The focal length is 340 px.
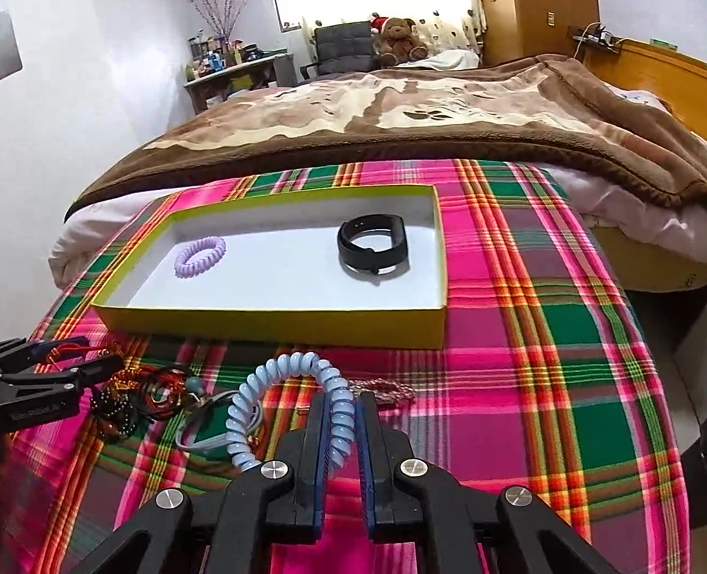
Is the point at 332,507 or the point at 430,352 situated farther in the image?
the point at 430,352

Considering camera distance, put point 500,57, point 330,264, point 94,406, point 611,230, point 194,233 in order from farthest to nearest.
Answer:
point 500,57, point 611,230, point 194,233, point 330,264, point 94,406

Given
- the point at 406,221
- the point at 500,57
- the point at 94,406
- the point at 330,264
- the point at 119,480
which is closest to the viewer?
the point at 119,480

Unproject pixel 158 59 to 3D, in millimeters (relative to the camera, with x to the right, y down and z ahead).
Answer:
(-1280, -1594, 1638)

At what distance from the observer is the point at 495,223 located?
27.5 centimetres

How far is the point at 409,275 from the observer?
24.0 centimetres

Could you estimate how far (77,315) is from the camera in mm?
272

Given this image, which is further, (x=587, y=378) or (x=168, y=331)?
(x=168, y=331)

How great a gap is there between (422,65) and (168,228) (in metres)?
2.219

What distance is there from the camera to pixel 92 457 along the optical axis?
6.01 inches

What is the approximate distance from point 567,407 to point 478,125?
685 millimetres

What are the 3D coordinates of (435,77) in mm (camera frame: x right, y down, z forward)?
(397, -1015, 1376)

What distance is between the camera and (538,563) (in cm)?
4.1

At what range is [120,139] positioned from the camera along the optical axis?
4.767 ft

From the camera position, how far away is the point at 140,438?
164mm

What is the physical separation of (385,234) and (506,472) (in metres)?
0.204

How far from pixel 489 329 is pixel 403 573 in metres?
0.144

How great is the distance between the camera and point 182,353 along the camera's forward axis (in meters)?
0.214

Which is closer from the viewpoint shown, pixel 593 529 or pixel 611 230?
pixel 593 529

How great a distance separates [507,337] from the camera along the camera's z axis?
0.188 meters

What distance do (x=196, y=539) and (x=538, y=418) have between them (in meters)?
0.161

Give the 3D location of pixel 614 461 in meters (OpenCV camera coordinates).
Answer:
(0.135, 0.084, 0.117)

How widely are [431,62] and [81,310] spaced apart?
2378 millimetres
